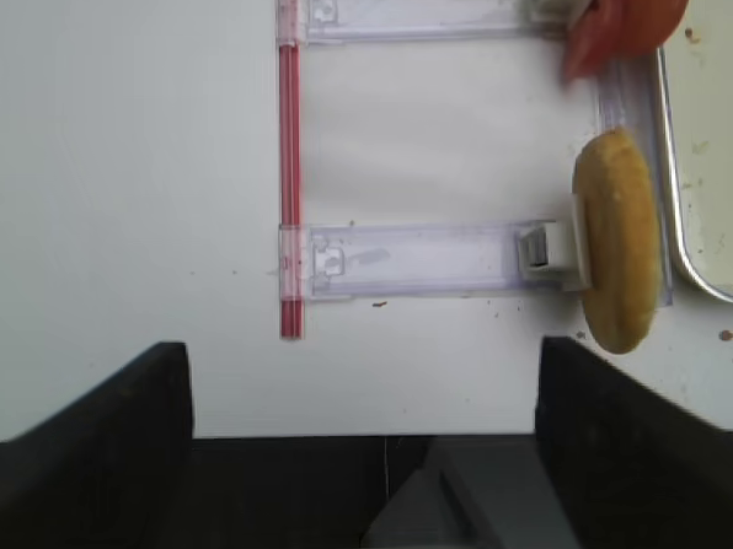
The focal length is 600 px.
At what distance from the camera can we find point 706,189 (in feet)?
1.006

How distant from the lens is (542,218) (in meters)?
0.306

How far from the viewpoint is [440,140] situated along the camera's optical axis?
1.017 ft

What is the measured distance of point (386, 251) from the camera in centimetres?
30.5

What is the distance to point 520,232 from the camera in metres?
0.305

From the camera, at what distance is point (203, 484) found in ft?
2.095

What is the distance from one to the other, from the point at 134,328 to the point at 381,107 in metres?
0.169

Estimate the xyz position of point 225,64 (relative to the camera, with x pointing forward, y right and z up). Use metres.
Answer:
(0.314, -0.075, 0.111)

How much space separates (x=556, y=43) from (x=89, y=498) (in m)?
0.310

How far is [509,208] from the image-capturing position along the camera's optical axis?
0.307 m

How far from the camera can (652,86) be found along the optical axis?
308 millimetres

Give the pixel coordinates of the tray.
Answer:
(704, 161)

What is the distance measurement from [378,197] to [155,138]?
12.0 cm

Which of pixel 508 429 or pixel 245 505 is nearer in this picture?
pixel 508 429

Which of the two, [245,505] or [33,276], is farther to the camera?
[245,505]

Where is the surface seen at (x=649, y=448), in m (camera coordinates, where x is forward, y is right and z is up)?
(0.080, 0.036, -0.022)

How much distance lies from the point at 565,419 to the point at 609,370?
0.012 m
